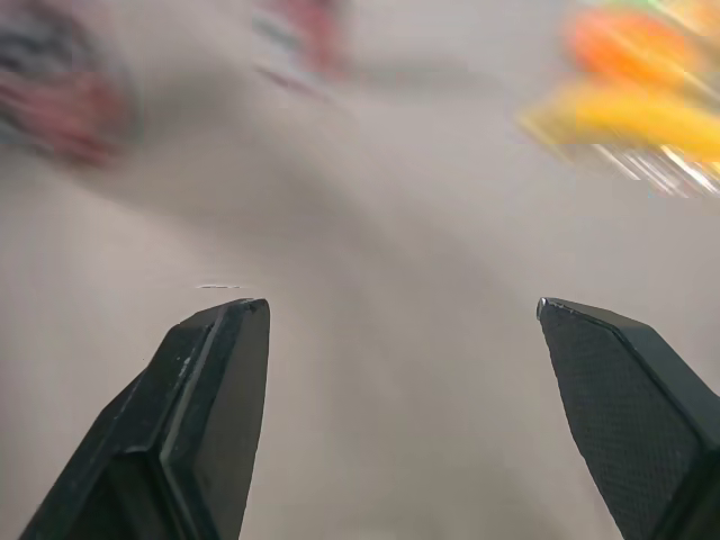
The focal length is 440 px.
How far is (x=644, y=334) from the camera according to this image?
7.4 cm

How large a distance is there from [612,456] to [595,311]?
2.7cm

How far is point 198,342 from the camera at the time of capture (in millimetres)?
70

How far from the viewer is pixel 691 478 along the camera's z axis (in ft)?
0.19

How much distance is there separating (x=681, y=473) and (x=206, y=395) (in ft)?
0.22

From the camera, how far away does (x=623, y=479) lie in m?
0.07

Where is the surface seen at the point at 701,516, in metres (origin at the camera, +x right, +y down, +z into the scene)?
(0.046, 0.033, 0.058)

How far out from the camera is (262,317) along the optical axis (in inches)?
3.71

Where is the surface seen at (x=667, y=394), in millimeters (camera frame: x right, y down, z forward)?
(44, 18, 62)

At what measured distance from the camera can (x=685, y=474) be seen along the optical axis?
5.8 cm

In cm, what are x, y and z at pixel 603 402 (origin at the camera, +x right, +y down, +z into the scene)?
(4.3, 2.3, 7.7)

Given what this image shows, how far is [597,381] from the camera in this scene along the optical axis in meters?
0.08

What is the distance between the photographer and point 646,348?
7.1 cm

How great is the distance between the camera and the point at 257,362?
0.09 m
